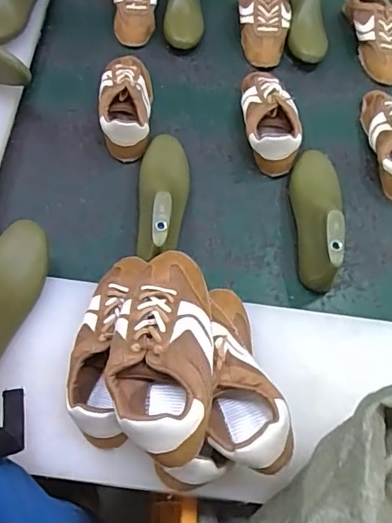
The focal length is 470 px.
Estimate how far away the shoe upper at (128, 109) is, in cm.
84.5
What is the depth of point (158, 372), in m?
0.485
